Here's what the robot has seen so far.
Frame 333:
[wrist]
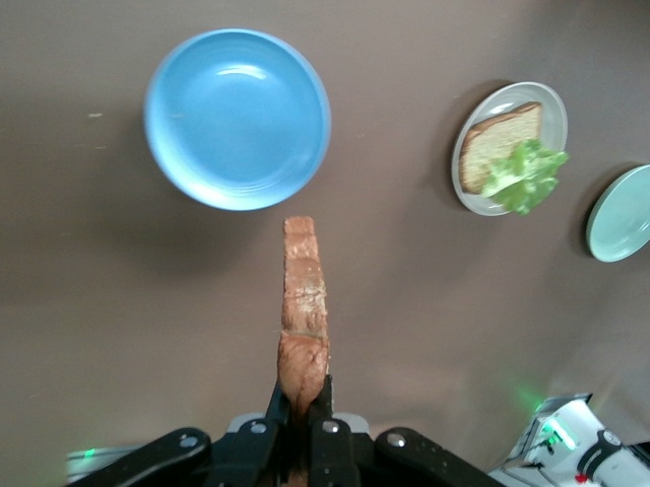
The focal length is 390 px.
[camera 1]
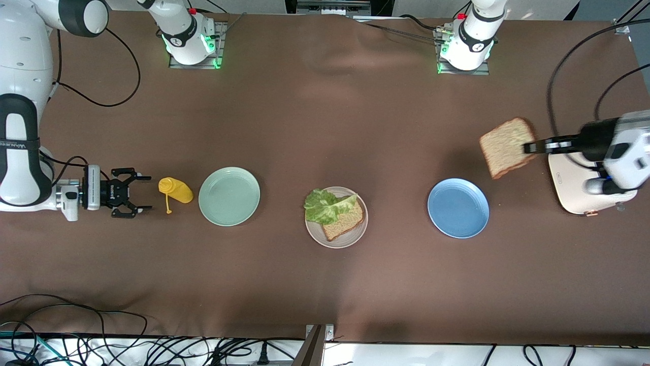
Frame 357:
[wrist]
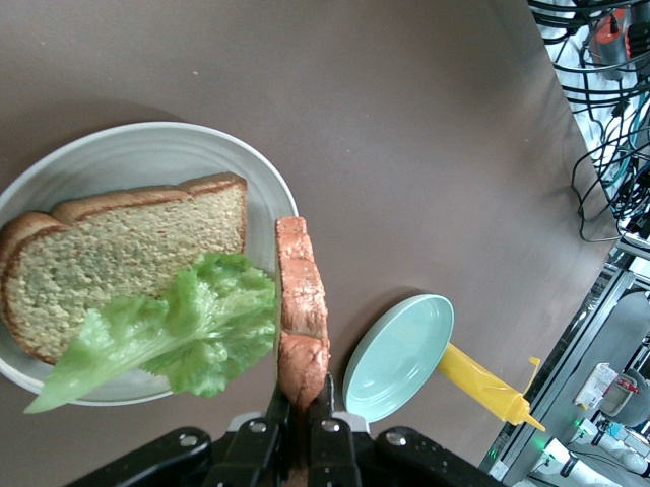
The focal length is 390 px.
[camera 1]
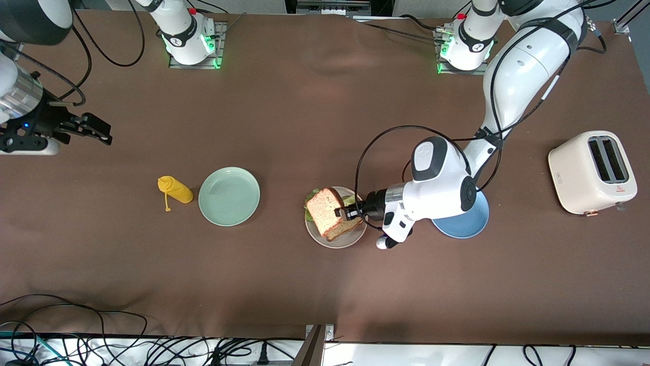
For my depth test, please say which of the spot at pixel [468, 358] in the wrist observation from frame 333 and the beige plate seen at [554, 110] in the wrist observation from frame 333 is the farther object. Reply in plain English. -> It's the spot at pixel [468, 358] in the wrist observation from frame 333.
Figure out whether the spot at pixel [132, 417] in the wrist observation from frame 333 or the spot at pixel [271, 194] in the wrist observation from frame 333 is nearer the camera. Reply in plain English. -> It's the spot at pixel [271, 194] in the wrist observation from frame 333.
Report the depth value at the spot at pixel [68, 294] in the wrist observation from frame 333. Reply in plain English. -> Somewhere near 48.5 centimetres.
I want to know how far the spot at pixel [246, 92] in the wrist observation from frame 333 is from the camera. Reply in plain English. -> About 44.2 centimetres.
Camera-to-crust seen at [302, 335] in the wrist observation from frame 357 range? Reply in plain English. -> Somewhere near 13.2 centimetres.
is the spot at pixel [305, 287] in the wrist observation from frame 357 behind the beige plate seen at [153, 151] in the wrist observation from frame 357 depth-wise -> no
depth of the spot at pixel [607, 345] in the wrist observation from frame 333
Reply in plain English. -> I'd estimate 97.4 centimetres.
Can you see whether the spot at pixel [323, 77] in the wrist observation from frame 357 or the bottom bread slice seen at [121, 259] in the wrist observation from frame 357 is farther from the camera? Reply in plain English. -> The spot at pixel [323, 77] in the wrist observation from frame 357, it's more distant.
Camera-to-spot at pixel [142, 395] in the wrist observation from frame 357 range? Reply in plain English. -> 28.3 centimetres from the camera.
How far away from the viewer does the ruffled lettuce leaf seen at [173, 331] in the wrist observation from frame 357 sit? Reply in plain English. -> 25.0 centimetres, roughly.
